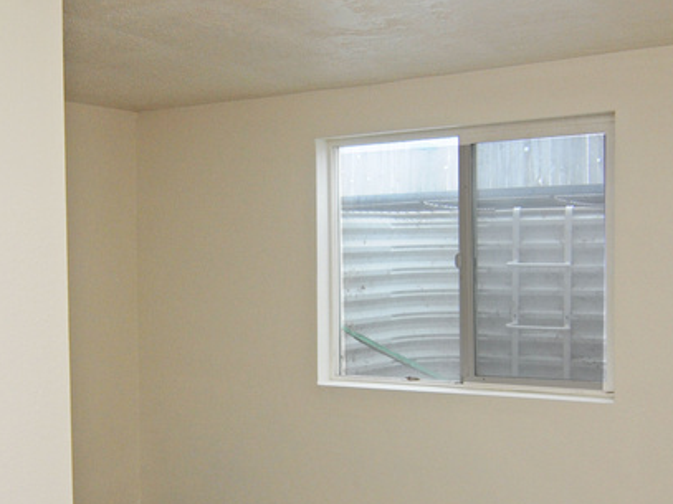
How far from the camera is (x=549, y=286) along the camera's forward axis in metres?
3.81

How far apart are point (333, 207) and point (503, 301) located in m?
0.91

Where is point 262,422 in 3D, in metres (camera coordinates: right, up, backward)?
(-0.35, -0.80, -4.34)

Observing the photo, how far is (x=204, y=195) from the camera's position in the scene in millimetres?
4529

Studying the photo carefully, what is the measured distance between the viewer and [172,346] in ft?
15.1

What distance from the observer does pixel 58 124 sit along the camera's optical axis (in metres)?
2.40

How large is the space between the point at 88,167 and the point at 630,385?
2611mm

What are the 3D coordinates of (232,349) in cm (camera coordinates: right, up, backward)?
(-49, -47, -443)

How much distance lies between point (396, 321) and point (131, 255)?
140cm

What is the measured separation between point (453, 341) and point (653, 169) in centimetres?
110

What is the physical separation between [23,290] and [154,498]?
8.59 feet

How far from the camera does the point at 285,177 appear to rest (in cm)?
431

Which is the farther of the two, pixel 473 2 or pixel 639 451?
pixel 639 451

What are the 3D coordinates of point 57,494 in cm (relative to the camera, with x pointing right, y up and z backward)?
(-71, -62, -235)

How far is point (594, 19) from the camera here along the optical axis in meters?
3.05

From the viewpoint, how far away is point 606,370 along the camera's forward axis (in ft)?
11.9

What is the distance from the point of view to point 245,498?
4374 millimetres

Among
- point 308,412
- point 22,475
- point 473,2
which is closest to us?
point 22,475

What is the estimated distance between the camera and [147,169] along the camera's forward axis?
4.69 m

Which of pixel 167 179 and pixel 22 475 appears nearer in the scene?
pixel 22 475

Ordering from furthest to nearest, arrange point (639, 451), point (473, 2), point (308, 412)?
point (308, 412)
point (639, 451)
point (473, 2)

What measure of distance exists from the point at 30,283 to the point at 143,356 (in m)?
2.45

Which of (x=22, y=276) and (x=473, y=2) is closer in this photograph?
(x=22, y=276)
